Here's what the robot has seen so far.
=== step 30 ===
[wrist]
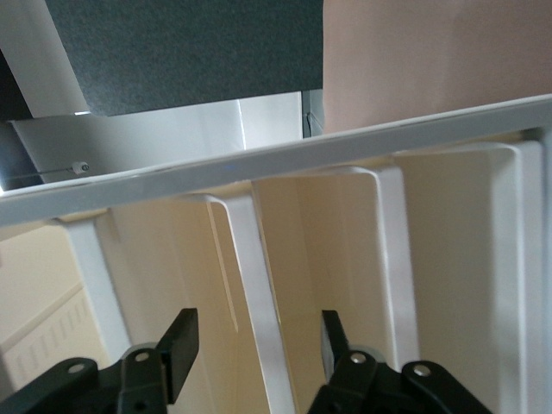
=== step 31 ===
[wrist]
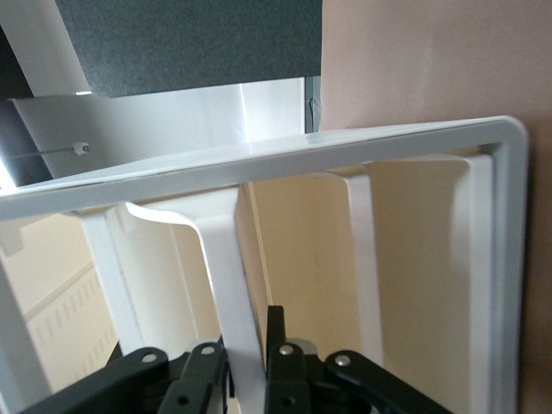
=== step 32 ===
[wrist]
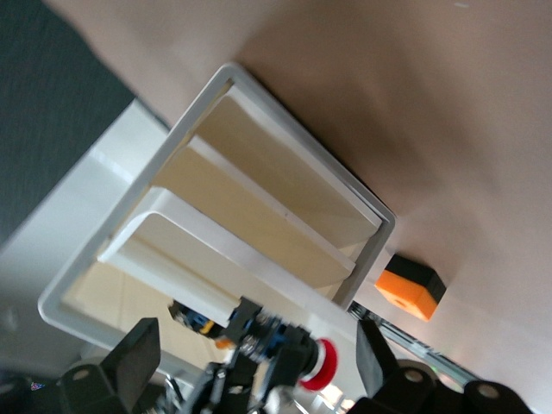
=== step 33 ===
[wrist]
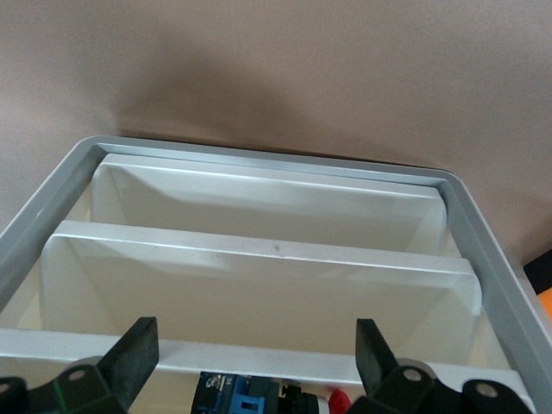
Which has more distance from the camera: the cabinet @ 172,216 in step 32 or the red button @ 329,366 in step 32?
the red button
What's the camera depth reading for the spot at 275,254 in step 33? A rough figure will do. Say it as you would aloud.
twenty centimetres
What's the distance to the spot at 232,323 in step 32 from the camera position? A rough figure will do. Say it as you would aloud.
twenty-eight centimetres
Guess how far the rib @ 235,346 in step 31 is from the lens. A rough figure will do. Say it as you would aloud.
twelve centimetres
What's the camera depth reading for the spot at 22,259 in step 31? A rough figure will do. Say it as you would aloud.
nineteen centimetres
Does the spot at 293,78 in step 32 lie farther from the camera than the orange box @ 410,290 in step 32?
no
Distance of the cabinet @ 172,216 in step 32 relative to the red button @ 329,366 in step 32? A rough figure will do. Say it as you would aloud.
seventeen centimetres
